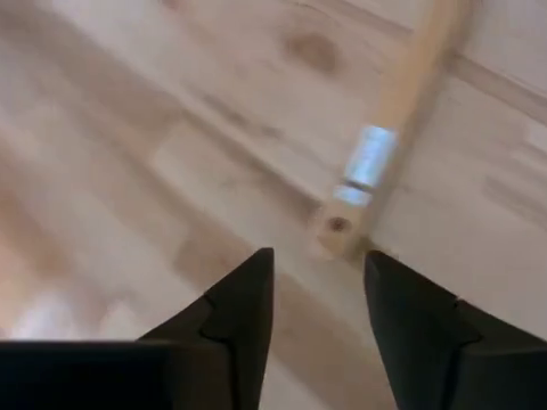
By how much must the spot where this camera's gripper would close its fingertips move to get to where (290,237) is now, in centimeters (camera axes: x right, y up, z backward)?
(-0.6, 0.2, -9.8)

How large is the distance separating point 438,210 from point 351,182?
4.5cm

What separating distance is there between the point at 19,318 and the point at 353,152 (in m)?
0.275

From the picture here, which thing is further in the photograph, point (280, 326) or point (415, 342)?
point (280, 326)

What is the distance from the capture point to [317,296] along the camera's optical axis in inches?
7.85

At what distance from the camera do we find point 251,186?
0.709ft

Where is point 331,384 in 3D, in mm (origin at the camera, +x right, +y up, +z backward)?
(31, -96, -195)

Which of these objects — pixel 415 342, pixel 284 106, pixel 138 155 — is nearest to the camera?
pixel 415 342

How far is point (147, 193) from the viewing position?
9.60 inches

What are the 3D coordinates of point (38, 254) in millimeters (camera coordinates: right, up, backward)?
(-174, -37, -279)

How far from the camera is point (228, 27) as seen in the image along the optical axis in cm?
22.5

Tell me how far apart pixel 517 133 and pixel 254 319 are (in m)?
0.161

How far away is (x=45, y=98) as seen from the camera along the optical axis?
0.281 m

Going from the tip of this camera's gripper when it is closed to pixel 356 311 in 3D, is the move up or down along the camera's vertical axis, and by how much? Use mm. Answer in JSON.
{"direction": "down", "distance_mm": 36}

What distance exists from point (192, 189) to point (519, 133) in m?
0.179

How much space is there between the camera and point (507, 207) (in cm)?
16.6

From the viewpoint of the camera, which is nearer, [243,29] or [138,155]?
[243,29]

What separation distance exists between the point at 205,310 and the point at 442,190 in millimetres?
147

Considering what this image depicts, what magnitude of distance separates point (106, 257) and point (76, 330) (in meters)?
0.059

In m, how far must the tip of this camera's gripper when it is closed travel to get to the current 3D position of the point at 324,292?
0.094

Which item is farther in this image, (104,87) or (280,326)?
(104,87)

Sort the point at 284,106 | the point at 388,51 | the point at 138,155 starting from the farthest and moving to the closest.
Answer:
the point at 138,155 → the point at 284,106 → the point at 388,51

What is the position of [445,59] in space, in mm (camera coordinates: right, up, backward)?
(85, 72, -178)

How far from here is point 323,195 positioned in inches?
7.87

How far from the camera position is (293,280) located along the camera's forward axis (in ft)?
0.672

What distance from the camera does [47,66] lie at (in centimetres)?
28.1

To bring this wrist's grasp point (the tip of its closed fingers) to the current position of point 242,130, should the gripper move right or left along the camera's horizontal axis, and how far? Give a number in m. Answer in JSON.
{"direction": "left", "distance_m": 0.034}
